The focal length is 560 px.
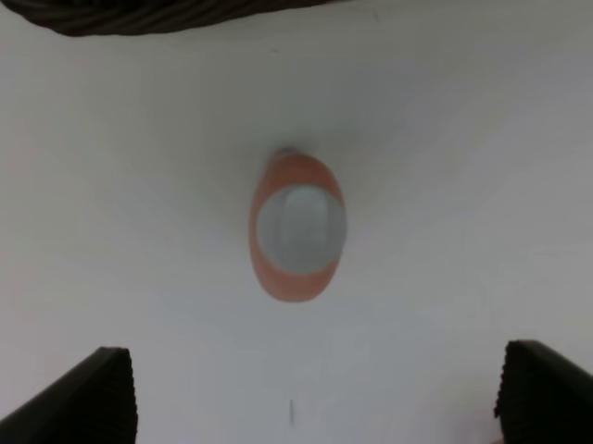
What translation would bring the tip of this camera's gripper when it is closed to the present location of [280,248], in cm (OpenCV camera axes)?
(-1.0, -2.3, 4.4)

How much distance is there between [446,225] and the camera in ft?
0.915

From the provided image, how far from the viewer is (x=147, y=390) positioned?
0.277 metres

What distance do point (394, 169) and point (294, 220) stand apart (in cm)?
12.0

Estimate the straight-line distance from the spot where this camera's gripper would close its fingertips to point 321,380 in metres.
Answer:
0.165

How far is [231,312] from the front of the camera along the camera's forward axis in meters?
0.276

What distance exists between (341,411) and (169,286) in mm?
106

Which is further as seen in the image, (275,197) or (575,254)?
(575,254)

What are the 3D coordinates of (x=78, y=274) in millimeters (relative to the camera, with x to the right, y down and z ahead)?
(-107, 23, 271)

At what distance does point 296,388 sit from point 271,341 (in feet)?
0.089

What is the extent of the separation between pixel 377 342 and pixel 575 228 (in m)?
0.114

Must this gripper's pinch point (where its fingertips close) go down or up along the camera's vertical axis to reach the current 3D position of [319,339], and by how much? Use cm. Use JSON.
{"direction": "down", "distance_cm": 2.7}

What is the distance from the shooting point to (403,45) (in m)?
0.271

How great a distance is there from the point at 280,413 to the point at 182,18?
0.195 meters

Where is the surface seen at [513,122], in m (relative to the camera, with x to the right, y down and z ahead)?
(0.104, -0.050, 0.277)

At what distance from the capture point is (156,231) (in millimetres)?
271

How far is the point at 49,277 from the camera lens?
0.885 ft

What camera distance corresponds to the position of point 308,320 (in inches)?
10.97

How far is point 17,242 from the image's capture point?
268 mm

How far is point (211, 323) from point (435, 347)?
0.368 ft

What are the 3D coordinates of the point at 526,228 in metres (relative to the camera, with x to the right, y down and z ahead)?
(0.112, 0.002, 0.281)

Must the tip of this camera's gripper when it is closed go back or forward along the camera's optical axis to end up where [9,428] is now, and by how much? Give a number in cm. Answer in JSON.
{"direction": "back", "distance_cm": 3.7}

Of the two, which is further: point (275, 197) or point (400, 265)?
point (400, 265)

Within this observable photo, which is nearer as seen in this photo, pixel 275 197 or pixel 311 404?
pixel 275 197

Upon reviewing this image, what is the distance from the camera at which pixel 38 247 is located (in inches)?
10.57
